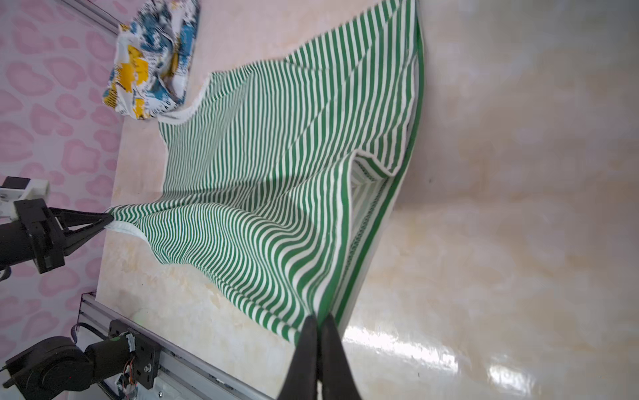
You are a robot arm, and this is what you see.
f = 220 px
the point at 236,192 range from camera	35.2 cm
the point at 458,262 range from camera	20.6 cm
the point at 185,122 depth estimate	46.7 cm
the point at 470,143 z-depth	21.3 cm
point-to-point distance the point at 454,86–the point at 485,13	7.0 cm
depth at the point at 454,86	22.6 cm
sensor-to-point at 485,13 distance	22.1 cm
